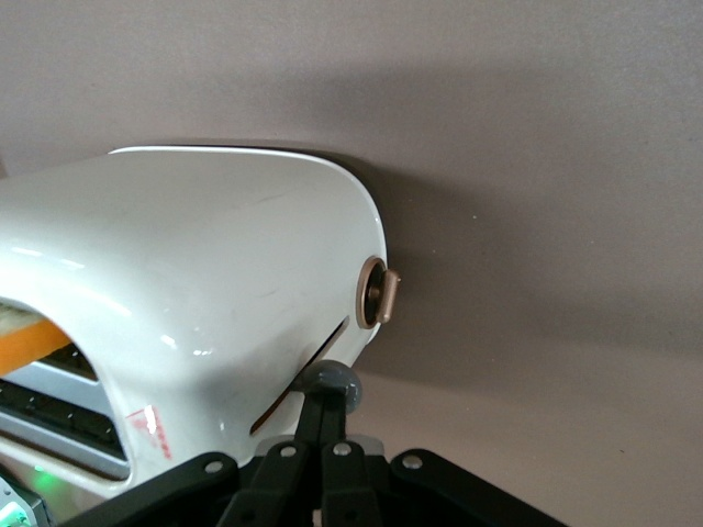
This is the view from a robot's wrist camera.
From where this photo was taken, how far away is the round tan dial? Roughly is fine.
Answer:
231 mm
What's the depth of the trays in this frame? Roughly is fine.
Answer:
not in the image
